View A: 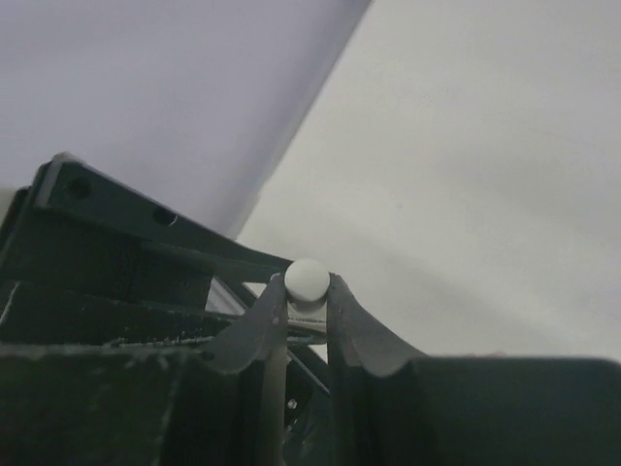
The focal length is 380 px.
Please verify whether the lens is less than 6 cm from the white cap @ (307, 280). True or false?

False.

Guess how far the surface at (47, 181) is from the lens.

13.9 cm.

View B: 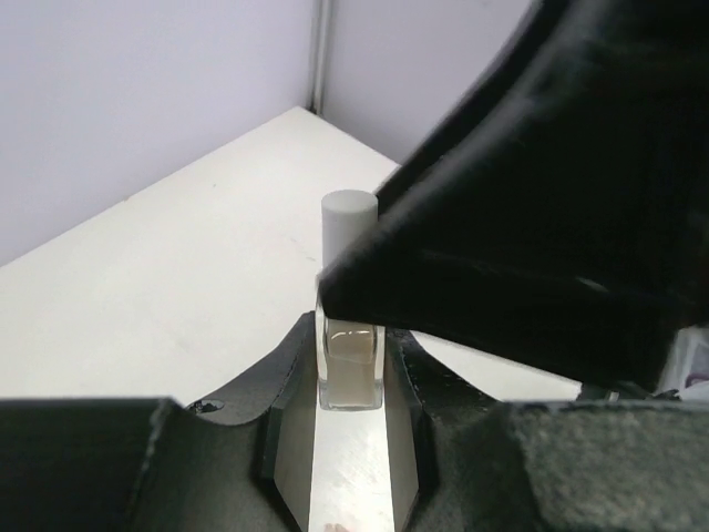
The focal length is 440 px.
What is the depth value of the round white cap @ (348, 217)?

12.0 cm.

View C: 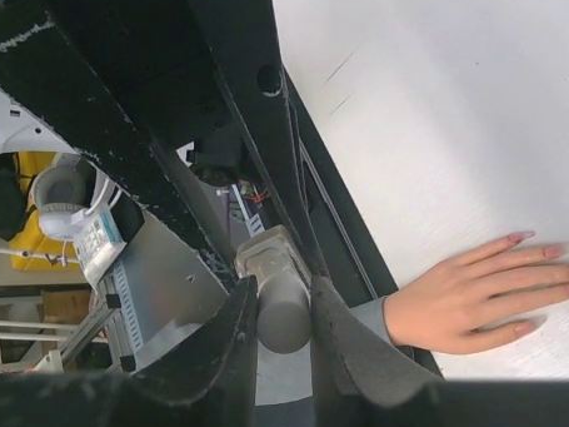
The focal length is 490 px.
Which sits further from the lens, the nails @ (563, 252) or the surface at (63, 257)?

The surface at (63, 257).

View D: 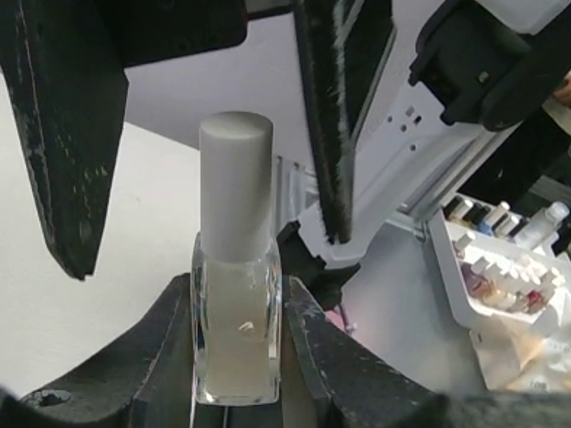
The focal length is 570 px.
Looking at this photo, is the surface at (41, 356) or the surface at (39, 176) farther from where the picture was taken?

The surface at (41, 356).

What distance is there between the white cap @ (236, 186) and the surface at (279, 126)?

75.7 cm.

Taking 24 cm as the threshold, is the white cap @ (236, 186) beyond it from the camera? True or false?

False.

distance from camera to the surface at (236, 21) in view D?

16.7 cm.

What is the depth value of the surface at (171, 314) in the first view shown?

14.7 cm.

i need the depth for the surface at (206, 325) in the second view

56.3 cm.

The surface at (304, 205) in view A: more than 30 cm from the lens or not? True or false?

True.

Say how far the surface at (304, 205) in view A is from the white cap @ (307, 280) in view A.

58.4 cm.

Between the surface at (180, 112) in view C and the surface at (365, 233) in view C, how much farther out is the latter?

37.7 cm.

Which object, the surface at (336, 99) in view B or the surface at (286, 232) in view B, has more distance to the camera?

The surface at (336, 99) in view B.

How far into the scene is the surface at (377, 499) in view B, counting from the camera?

46.8 cm.

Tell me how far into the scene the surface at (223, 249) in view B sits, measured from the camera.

64.1 cm.

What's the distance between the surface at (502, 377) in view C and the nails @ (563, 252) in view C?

12.3 cm.

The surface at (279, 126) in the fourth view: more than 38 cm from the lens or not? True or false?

True.

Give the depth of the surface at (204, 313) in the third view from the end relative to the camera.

57.2 cm.

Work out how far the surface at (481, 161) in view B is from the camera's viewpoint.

8.7 cm.

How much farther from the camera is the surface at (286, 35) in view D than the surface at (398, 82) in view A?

11.3 cm.

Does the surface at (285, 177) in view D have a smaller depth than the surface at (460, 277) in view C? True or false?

False.

